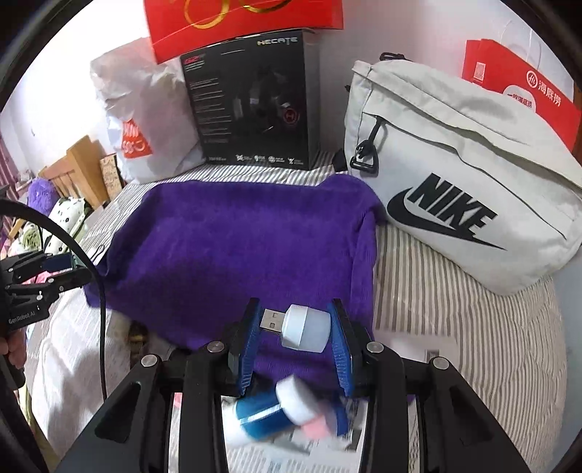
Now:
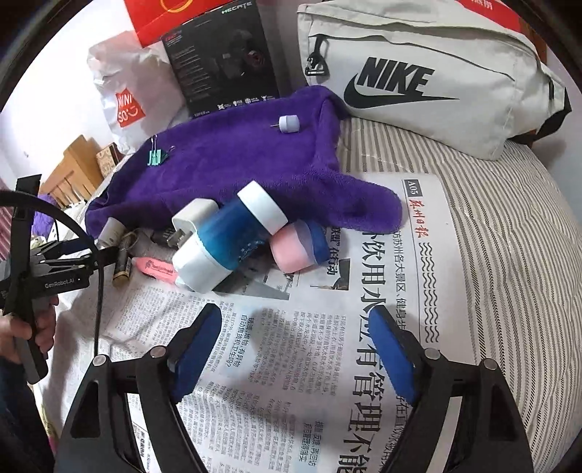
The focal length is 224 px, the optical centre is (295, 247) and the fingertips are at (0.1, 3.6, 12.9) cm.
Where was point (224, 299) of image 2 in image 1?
[255, 445]
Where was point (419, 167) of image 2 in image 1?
[444, 319]
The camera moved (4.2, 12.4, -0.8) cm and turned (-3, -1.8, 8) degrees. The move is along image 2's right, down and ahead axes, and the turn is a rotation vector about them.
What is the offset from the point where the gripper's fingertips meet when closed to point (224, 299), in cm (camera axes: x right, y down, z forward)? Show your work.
In image 1: (255, 445)
Lens distortion: too large to triangulate
Depth by eye ~ 14.4 cm
Right of the camera ~ -4.9 cm
Down from the camera ~ 3.5 cm
Offset = (right, down, depth) - fingertips = (-4.9, 3.5, 14.4) - (0.1, 3.6, 12.9) = (-5.0, -0.1, 1.5) cm
Between the fingers? maybe
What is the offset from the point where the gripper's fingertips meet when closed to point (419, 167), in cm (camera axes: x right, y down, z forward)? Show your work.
In image 1: (444, 319)
Lens distortion: too large to triangulate
Depth by eye ~ 19.1 cm
Right of the camera ~ 12.5 cm
Down from the camera ~ -8.1 cm
Offset = (right, down, depth) - fingertips = (12.5, -8.1, 19.1) - (0.1, 3.6, 12.9) = (12.4, -11.7, 6.2) cm
Between the fingers? no
